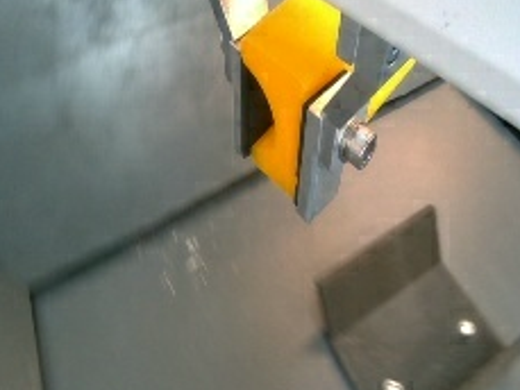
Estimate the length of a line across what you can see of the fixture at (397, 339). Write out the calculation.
True size: about 12.2 cm
Edges: (339, 368), (471, 303)
Size in the image = sqrt((471 - 339)^2 + (368 - 303)^2) = 147 px
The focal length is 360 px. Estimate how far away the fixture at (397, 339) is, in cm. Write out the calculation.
Depth = focal length * true size / size in the image = 360 * 12.2 / 147 = 29.9 cm
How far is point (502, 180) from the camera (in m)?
0.36
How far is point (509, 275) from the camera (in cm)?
31.4
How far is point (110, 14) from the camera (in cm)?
29.8
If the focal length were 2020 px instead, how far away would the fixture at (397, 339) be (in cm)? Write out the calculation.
Depth = focal length * true size / size in the image = 2020 * 12.2 / 147 = 167.6 cm
